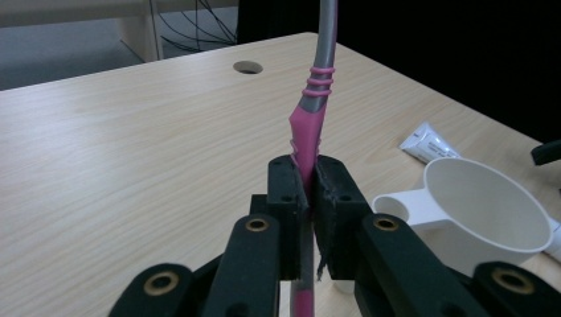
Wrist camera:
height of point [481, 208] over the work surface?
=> It's 7.1 cm up.
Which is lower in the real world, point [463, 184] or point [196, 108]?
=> It's point [196, 108].
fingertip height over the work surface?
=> I'd estimate 13.8 cm.
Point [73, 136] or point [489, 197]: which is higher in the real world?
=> Point [489, 197] is higher.
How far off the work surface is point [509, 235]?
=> Its height is 7.4 cm.
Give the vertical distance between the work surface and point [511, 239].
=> It's 7.4 cm up.
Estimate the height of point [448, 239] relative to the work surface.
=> It's 8.8 cm up.
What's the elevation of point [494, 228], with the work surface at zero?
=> Its height is 6.7 cm.
